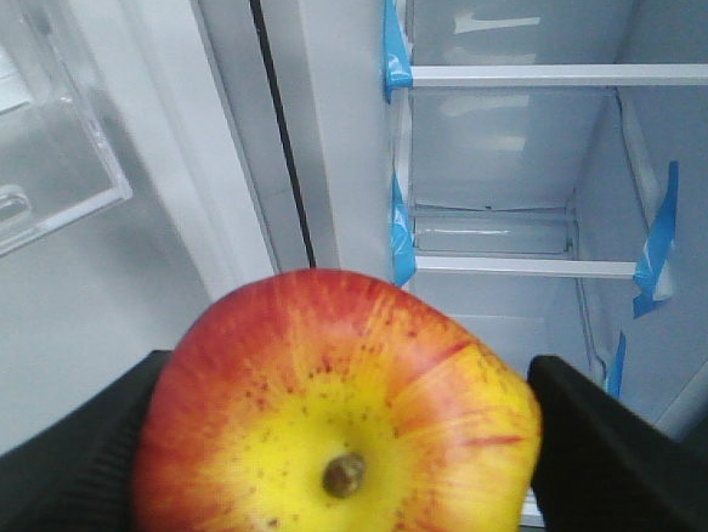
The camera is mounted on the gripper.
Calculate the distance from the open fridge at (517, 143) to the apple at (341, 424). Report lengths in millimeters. It's about 926 millimeters.
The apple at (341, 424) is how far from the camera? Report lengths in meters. Approximately 0.092 meters.
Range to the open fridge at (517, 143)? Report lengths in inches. Roughly 37.5 inches from the viewpoint.
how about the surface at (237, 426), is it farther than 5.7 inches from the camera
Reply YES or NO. NO
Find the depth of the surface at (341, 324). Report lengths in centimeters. I'd say 9.6 centimeters.
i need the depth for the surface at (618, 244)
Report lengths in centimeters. I'd estimate 80.4 centimeters.
